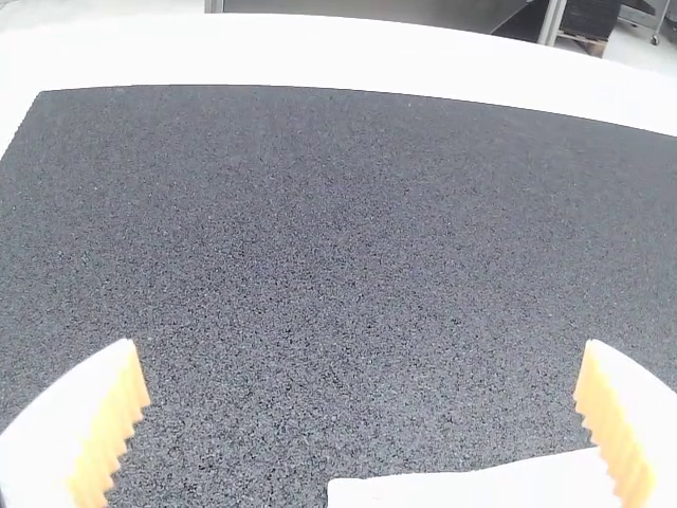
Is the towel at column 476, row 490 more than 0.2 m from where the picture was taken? Yep.
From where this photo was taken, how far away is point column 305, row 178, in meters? About 0.491 m.
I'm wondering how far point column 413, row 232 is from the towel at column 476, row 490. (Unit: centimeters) About 22.1 cm.
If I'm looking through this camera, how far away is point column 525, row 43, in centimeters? About 84.8 cm.
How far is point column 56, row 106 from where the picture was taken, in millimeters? About 516 mm.
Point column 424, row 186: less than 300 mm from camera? Nope.
